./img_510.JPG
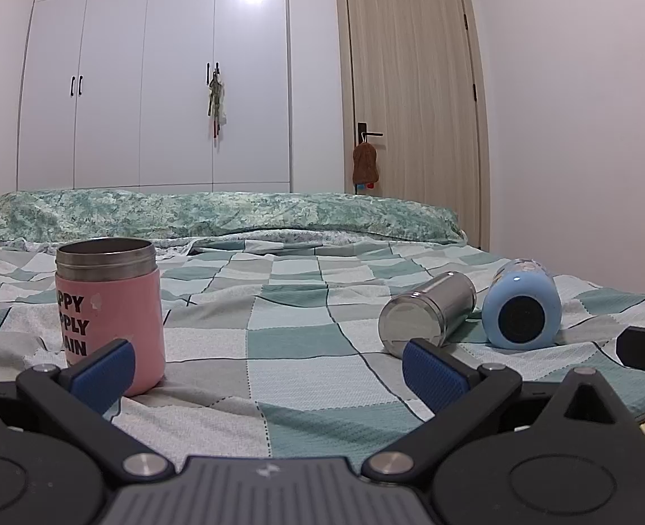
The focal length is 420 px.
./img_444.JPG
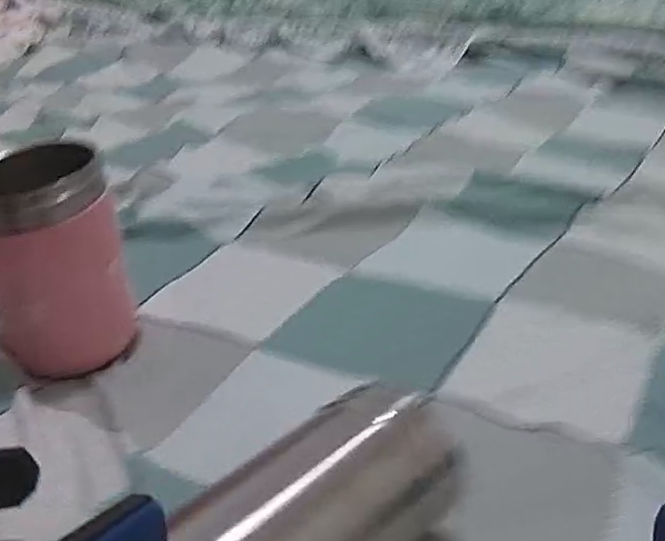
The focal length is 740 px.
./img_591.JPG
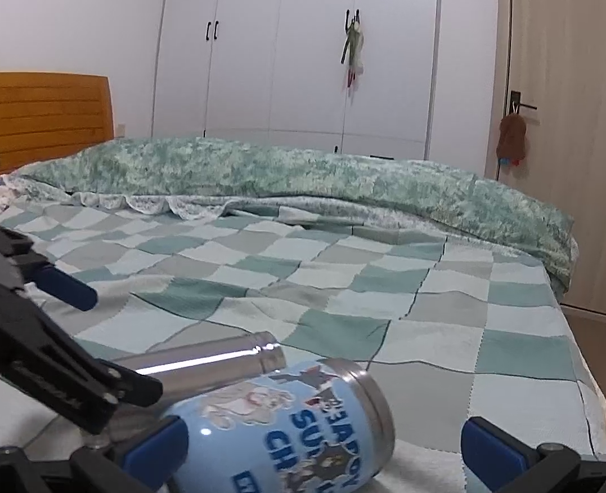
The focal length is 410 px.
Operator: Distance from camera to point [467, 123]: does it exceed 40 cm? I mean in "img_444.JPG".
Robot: Yes.
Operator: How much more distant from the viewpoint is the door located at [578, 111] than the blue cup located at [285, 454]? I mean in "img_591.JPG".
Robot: Approximately 151 cm.
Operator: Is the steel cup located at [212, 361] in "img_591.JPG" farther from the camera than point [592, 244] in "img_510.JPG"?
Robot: No.
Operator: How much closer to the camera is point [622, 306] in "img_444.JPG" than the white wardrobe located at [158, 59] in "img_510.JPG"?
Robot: 169 cm.
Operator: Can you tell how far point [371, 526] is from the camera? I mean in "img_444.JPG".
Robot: Approximately 24 cm.
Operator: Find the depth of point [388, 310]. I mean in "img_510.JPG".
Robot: Approximately 39 cm.
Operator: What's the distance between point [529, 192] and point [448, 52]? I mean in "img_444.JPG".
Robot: Approximately 51 cm.
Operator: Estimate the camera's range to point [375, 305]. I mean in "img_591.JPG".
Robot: Approximately 52 cm.
